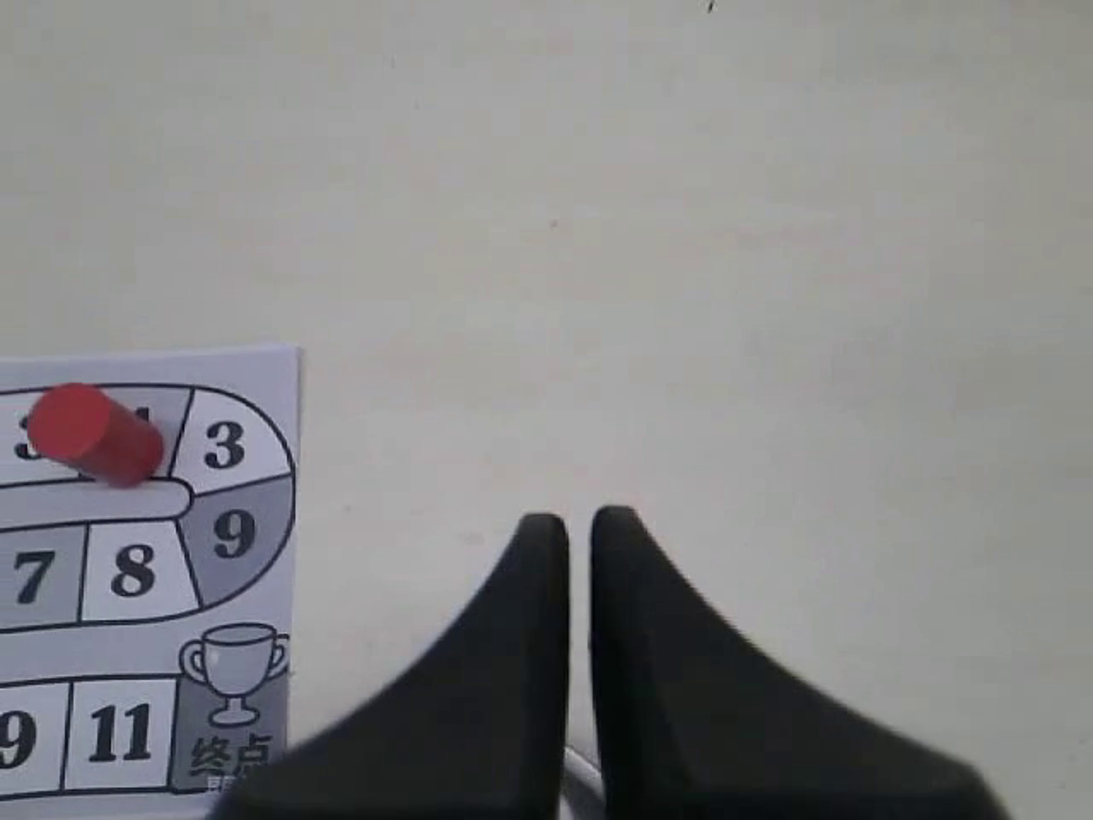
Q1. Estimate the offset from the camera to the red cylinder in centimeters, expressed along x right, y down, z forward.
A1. (-19.6, 2.1, 35.5)

